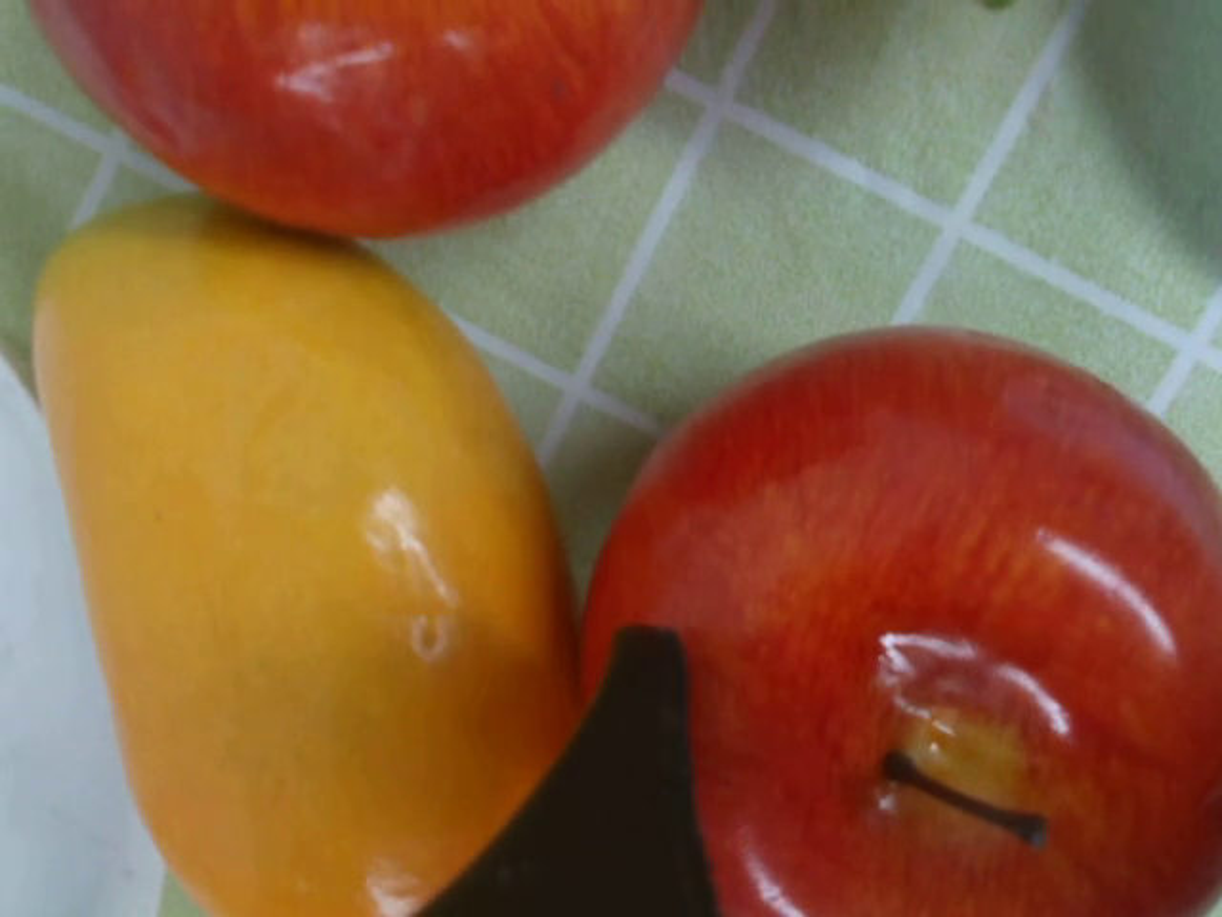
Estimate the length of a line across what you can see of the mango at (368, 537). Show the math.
True size ≈ 5.8 cm
Edges: (89, 603), (546, 496)
Apparent size = √((546 − 89)² + (603 − 496)²) = 469 px
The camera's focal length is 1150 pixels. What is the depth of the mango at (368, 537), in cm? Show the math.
Depth = focal length × true size ÷ apparent size = 1150 × 5.8 ÷ 469 = 14.2 cm
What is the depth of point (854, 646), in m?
0.11
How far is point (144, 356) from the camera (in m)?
0.14
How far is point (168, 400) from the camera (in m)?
0.14
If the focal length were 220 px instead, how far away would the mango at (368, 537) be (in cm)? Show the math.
Depth = focal length × true size ÷ apparent size = 220 × 5.8 ÷ 469 = 2.7 cm
